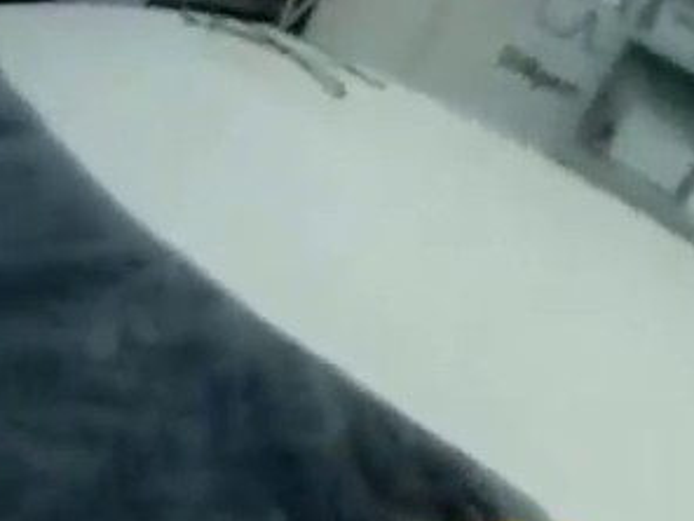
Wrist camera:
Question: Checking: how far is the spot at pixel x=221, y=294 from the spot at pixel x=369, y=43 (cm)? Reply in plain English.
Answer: approx 272.0 cm

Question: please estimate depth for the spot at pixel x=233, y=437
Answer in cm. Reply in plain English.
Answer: 13.8 cm.

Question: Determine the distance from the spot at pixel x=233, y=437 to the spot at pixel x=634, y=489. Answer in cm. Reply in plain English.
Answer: Estimated: 15.8 cm.

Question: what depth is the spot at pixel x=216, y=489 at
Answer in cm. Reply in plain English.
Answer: I'd estimate 12.0 cm.

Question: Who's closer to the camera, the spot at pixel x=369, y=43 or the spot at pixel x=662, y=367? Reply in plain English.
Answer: It looks like the spot at pixel x=662, y=367 is nearer.

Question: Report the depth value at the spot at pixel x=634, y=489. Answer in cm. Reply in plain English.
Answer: Around 16.4 cm.

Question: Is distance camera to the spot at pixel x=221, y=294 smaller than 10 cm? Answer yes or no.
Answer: No.

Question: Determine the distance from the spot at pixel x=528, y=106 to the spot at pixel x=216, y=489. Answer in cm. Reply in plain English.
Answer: approx 261.6 cm

